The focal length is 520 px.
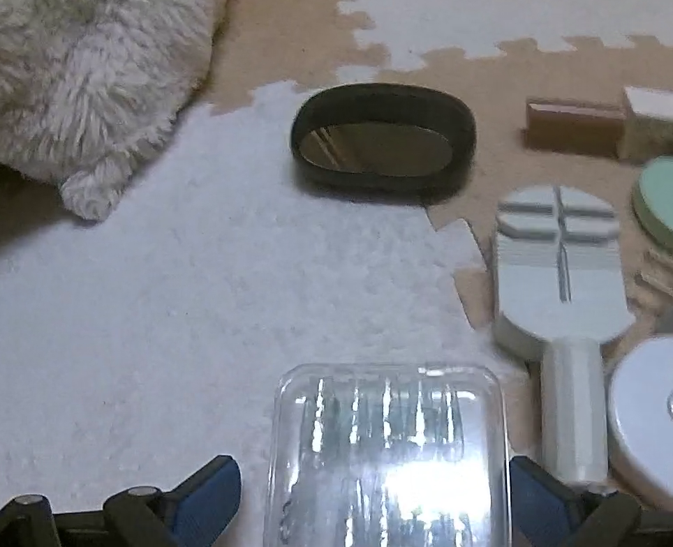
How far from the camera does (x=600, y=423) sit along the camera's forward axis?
0.445 ft

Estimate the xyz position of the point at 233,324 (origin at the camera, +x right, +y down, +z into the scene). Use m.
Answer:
(-0.039, 0.019, 0.196)

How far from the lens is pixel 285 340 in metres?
0.19

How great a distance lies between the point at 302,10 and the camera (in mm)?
332

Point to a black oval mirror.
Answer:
[381, 142]

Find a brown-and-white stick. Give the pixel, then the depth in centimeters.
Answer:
(611, 121), 20.3 centimeters

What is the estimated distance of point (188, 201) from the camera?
0.24 meters

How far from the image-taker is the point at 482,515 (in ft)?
0.45

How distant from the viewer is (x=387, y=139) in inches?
8.00

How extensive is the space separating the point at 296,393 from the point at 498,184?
0.12 m

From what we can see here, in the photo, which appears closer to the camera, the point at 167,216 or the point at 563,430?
the point at 563,430

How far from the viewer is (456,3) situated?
1.031 ft

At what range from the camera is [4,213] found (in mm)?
265

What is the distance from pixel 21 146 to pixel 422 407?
208mm

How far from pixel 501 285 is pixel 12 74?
21.8 centimetres

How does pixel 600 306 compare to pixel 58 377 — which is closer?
pixel 600 306

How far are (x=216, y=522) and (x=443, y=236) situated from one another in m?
0.14

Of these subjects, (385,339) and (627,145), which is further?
(627,145)

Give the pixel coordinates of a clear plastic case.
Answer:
(392, 474)

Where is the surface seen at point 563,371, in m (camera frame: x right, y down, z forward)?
(0.069, 0.029, 0.146)
